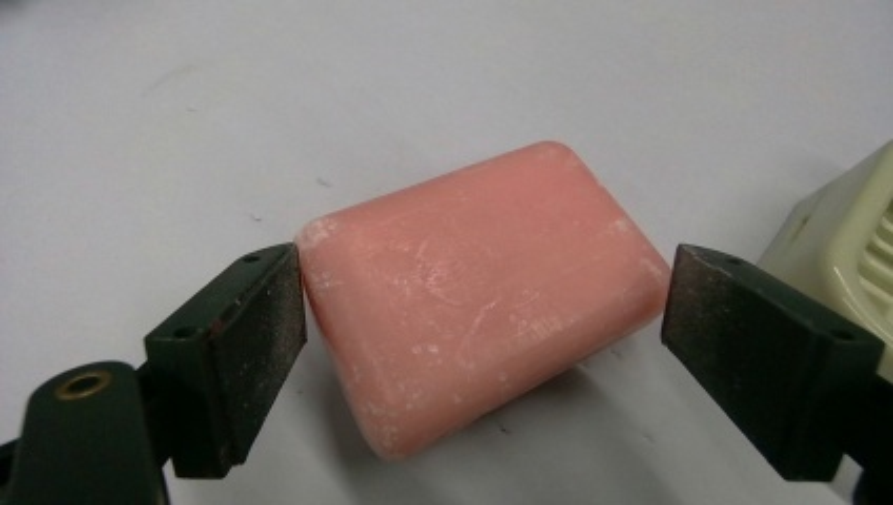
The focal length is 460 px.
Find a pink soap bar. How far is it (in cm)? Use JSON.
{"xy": [487, 272], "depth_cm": 8.4}
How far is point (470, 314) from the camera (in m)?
0.080
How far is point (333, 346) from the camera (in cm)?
8.0
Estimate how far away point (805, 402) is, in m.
0.064
